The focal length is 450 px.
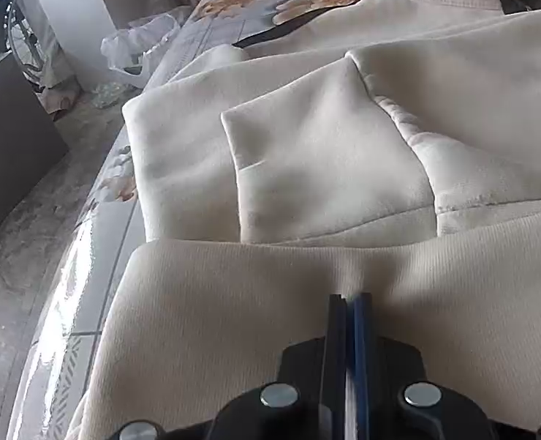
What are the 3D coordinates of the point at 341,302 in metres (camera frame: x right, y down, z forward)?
(0.018, 0.021, 0.112)

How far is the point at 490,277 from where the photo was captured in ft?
0.37

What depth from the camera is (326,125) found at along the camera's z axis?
18.0 cm

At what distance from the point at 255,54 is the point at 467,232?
199 mm

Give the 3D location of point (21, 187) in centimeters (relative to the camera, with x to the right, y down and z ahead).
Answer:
(-80.8, -9.3, 128.7)

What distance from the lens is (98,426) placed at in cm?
11.3

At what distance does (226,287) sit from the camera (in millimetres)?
129

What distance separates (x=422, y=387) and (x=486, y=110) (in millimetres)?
144

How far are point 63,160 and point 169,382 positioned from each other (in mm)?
1442

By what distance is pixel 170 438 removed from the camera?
0.07 meters

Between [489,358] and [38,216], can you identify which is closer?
[489,358]

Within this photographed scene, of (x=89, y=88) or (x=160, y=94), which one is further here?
(x=89, y=88)

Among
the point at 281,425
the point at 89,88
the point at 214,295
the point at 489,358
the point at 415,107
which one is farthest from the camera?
the point at 89,88

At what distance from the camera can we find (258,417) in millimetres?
73

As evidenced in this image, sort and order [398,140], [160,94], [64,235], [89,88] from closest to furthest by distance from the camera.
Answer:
1. [398,140]
2. [160,94]
3. [64,235]
4. [89,88]

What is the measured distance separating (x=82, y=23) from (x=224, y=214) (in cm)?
169.1

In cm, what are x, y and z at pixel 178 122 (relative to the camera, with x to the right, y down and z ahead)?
(-5.0, -5.1, 23.2)

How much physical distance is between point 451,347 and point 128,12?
1.80 metres

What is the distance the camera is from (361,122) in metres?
0.17

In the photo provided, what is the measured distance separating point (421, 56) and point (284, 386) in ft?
0.59

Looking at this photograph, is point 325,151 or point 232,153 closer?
point 325,151

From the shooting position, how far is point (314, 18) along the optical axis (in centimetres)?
28.9

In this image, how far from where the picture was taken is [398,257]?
0.415 ft
